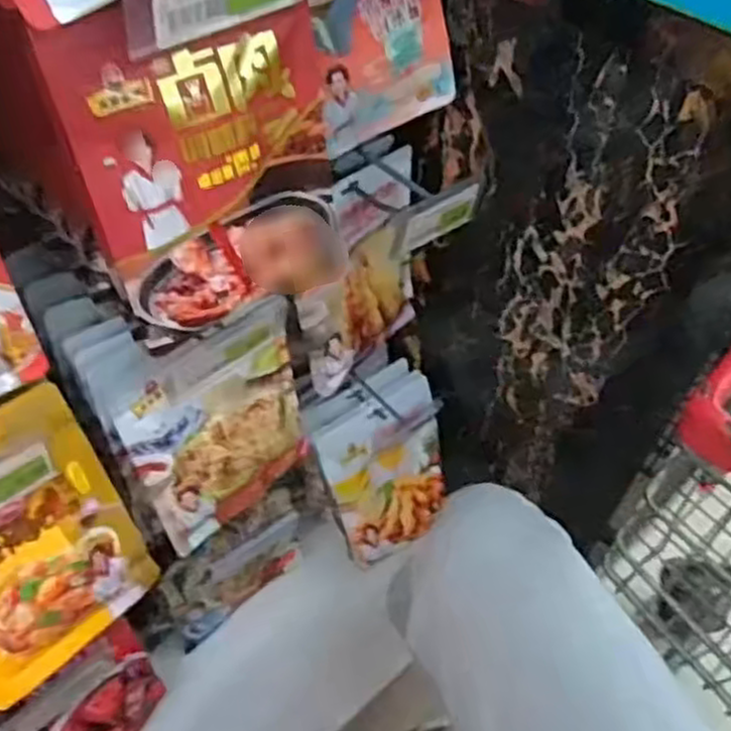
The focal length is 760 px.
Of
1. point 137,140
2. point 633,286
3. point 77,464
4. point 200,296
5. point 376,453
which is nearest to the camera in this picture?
point 137,140

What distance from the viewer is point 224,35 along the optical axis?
1.345ft

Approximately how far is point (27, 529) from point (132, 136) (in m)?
0.307

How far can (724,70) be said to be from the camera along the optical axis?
47.1 cm

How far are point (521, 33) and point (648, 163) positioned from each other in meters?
0.141

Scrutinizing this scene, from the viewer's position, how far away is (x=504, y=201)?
682mm

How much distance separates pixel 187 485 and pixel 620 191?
424mm

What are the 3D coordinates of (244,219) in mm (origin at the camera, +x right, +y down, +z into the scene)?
(-76, -92, 470)

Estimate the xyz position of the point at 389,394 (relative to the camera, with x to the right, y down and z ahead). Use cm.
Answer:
(2.9, 3.4, 92.6)

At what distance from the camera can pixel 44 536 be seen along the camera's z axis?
1.845 ft

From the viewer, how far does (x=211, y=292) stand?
1.585 feet

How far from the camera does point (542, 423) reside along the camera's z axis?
2.741ft

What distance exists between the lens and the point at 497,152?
66.0 centimetres

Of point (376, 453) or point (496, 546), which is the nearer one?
point (496, 546)

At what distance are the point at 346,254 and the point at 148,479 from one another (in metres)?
0.263

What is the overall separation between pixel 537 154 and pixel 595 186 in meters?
0.059

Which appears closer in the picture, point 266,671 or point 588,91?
point 588,91

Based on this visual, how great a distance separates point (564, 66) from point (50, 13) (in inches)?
15.04

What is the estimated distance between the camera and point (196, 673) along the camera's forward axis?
93.8cm

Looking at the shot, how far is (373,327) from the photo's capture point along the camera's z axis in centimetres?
77.3

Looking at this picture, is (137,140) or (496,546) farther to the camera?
(496,546)

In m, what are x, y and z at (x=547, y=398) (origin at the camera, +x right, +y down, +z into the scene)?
(0.191, 0.034, 0.805)

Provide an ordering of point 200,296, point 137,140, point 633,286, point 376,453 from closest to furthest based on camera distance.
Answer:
point 137,140, point 200,296, point 633,286, point 376,453
